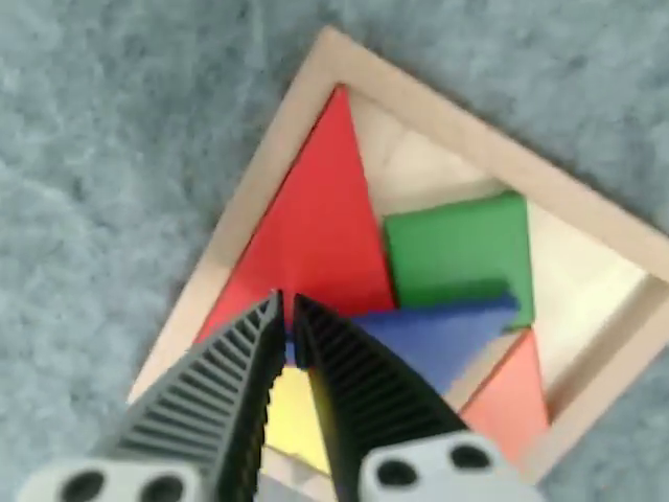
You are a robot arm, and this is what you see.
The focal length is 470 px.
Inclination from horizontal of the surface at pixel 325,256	1 deg
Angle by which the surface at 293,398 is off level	1 deg
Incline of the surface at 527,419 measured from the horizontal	4 deg
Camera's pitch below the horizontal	73 deg
